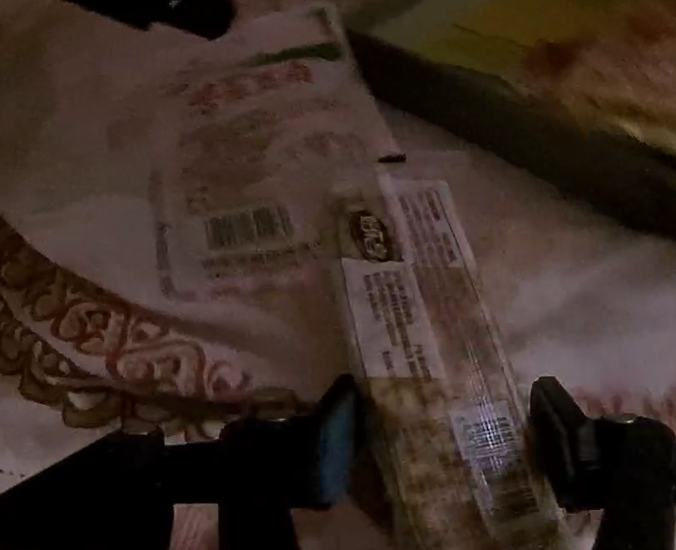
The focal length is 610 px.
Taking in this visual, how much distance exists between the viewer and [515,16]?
0.347m

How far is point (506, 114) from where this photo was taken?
0.232 m

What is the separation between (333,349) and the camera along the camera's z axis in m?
0.183

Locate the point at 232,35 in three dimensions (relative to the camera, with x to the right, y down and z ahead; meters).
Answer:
(-0.055, -0.115, 0.287)

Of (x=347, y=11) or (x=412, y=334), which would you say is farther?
(x=347, y=11)

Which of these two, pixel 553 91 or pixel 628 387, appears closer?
pixel 628 387

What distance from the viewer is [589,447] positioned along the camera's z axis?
89 mm

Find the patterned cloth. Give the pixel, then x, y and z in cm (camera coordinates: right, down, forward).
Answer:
(24, 303), at (-11.2, 1.1, 20.0)

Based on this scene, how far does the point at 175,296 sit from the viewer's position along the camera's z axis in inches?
7.86

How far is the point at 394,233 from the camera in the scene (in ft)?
0.486

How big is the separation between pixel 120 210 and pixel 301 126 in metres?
0.080

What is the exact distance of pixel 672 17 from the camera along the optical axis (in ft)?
0.691

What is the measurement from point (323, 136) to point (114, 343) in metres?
0.114

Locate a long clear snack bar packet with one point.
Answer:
(431, 336)

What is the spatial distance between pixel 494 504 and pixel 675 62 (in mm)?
169

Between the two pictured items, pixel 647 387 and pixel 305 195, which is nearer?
pixel 647 387

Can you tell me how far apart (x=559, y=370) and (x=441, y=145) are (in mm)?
117

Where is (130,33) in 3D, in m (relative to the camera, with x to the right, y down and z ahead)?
(-0.112, -0.122, 0.295)

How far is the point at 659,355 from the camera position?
17.3cm
